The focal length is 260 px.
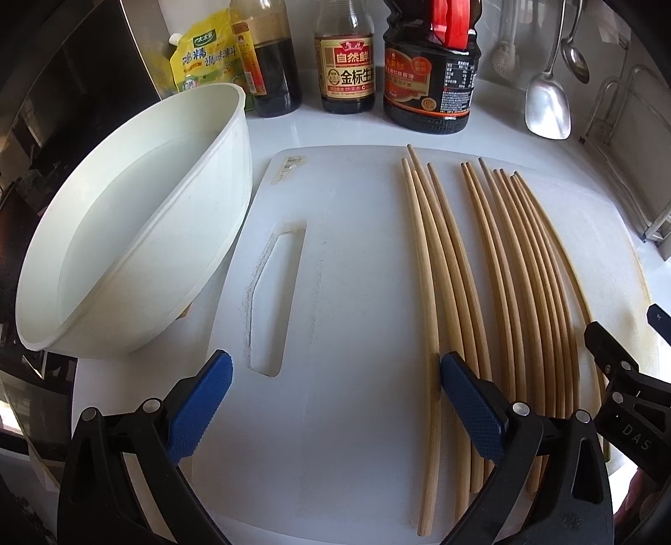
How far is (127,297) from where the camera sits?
9.2cm

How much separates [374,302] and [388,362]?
0.032 meters

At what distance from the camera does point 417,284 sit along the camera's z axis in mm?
135

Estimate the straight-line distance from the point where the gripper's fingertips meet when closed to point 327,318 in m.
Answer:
0.016

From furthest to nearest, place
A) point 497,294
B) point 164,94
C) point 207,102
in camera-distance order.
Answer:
point 164,94 → point 207,102 → point 497,294

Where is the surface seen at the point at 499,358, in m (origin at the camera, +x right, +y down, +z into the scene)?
(0.084, 0.040, 0.108)

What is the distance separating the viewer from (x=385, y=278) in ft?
0.454

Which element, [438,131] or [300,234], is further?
[438,131]

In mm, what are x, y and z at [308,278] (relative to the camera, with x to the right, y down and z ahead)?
(-15, -1, 144)

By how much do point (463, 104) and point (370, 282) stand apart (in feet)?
0.714

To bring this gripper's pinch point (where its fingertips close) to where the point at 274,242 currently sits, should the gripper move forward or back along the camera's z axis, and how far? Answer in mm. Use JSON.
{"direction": "forward", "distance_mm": 28}

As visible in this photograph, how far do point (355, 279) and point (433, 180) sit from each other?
3.85 inches

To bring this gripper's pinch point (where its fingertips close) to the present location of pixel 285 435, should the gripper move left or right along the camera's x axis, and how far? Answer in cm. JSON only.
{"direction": "left", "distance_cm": 2.4}

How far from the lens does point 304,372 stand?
120 millimetres

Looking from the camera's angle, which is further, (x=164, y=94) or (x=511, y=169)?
(x=164, y=94)

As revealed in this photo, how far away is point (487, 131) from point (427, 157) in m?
0.139

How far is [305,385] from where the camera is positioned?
11.7 centimetres

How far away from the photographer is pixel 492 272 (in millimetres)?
128

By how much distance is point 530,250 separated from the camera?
0.130 m

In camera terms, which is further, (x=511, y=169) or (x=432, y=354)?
(x=511, y=169)

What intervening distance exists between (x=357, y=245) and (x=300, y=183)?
7.1 centimetres

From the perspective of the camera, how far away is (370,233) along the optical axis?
0.153 meters

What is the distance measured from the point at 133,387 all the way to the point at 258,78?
1.061ft

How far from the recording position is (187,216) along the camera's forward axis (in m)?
0.106

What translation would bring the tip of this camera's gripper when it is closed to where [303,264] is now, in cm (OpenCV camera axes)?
(-1.8, -4.4, 1.8)

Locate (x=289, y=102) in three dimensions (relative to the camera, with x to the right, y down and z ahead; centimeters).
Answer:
(-5.7, -22.0, 25.8)

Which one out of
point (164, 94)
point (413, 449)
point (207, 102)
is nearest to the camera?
point (413, 449)
